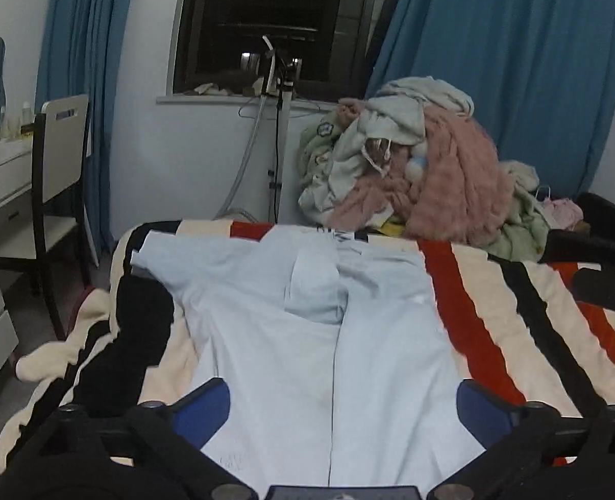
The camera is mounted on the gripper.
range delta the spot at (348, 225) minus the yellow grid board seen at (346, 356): not in view
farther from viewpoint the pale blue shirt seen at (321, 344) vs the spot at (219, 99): the spot at (219, 99)
